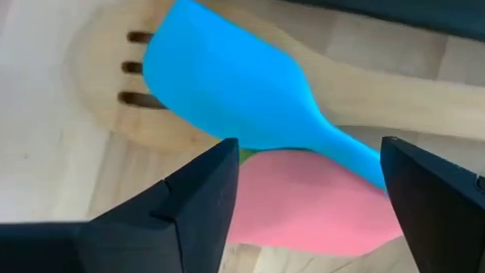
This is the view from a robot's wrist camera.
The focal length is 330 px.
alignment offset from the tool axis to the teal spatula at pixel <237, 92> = Left by 1.0in, up by 0.8in.
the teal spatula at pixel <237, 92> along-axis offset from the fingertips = 0.3in.
